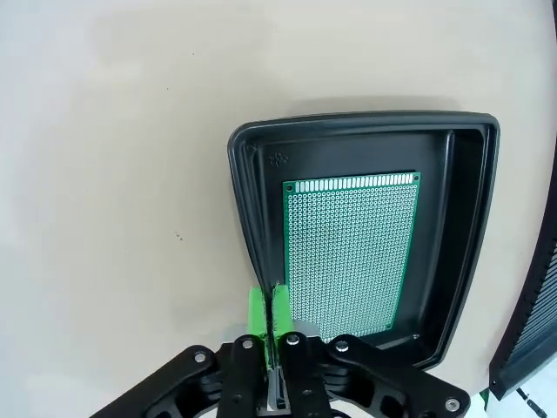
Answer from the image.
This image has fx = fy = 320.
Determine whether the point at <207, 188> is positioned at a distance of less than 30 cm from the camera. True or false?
True
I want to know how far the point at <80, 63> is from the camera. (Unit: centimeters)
10.6 cm
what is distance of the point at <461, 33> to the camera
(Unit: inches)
5.3 in
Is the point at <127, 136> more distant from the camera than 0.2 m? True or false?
False
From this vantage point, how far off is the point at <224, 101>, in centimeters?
12.8 cm
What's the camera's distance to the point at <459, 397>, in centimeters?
6.9 cm
